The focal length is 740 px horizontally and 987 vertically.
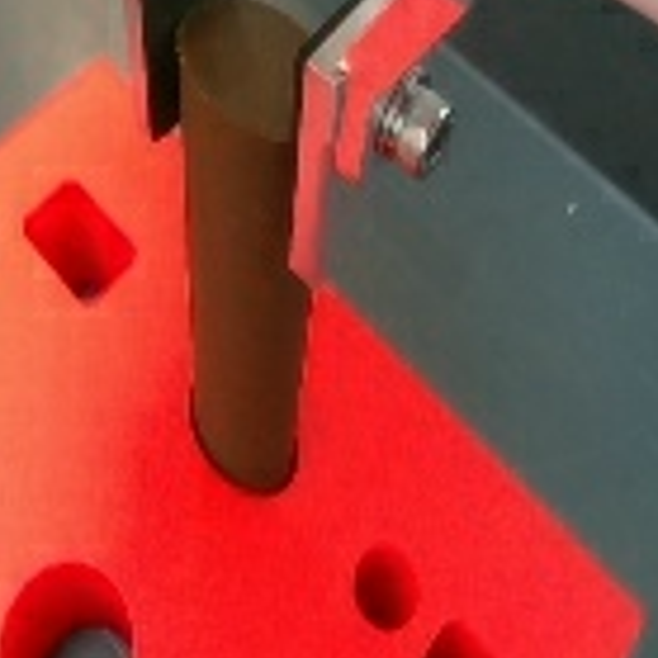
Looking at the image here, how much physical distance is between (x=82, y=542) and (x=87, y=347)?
0.155 ft

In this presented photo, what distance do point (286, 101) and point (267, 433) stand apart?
78 millimetres

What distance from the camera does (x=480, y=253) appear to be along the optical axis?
324 millimetres

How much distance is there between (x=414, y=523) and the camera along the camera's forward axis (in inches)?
8.55

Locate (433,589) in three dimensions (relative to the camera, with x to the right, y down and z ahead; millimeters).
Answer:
(28, 54, 210)

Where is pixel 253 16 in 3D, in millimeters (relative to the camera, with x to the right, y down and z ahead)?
(-15, -47, 146)

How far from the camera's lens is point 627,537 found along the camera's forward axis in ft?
0.924

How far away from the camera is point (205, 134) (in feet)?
0.454

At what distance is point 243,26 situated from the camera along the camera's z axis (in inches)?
5.67

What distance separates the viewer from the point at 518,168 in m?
0.347

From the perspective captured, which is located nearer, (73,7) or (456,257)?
(456,257)

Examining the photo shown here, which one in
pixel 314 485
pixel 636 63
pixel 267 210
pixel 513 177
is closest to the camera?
pixel 267 210

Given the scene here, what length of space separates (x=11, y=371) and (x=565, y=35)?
9.82 inches

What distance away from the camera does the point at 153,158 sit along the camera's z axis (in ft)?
0.838

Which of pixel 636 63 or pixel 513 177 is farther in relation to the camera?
pixel 513 177

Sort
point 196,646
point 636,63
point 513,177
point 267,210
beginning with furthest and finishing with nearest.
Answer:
point 513,177 → point 636,63 → point 196,646 → point 267,210

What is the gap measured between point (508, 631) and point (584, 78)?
19.8 cm

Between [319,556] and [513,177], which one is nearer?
[319,556]

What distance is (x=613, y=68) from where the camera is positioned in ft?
1.063

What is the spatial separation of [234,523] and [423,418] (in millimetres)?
63

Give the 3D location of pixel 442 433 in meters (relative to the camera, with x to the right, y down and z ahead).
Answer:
(0.033, 0.023, 0.230)

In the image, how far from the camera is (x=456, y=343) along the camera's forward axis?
0.304 meters

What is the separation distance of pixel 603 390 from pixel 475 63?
0.133 meters
